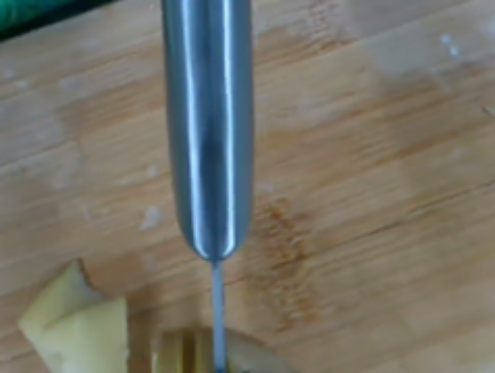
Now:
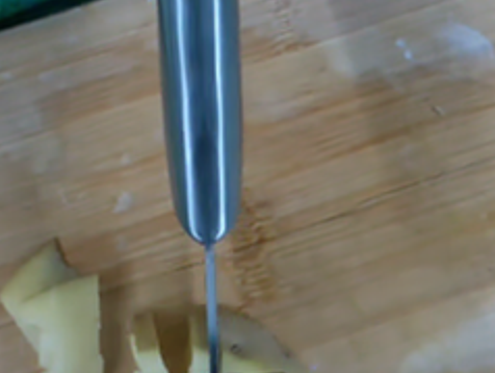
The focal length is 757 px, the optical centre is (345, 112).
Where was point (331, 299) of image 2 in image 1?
[377, 318]
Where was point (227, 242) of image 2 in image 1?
[260, 259]
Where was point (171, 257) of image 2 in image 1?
[202, 277]
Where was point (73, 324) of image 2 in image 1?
[99, 351]
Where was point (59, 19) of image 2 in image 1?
[78, 23]
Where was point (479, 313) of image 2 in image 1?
out of view
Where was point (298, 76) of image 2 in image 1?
[335, 77]
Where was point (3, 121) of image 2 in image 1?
[19, 134]
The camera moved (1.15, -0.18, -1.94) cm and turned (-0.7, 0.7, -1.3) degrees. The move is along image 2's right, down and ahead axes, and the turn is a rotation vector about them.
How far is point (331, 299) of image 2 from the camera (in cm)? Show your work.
Same point in image 1: (377, 318)
Lens distortion: small
With the camera's turn undone = (377, 318) rotated by (0.7, -0.7, 1.3) degrees = (363, 309)
Disparity in x = 363 - 331 = 32 px
Pixels from centre = 363 - 345 = 18 px
Depth = (focal length · move right - pixels from centre · move ahead) / disparity = (757 · 1.15 - 18 · (-1.94)) / 32 = (870.55 - (-34.92)) / 32 = 905.47 / 32 = 28.3 cm
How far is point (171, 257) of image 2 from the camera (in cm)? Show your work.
Same point in image 1: (202, 277)
Lens distortion: too large to triangulate
Estimated depth ≈ 27.0 cm
